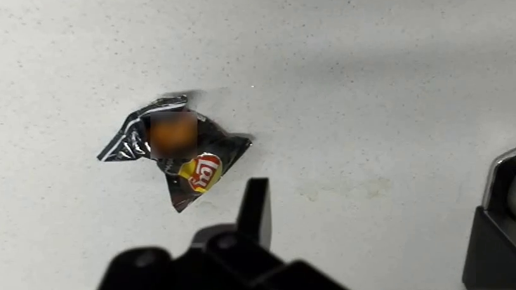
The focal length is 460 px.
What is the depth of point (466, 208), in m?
0.712
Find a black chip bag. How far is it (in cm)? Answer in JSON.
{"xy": [169, 135], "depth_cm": 51.7}
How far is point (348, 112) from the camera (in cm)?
59.4
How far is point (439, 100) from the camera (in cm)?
60.7
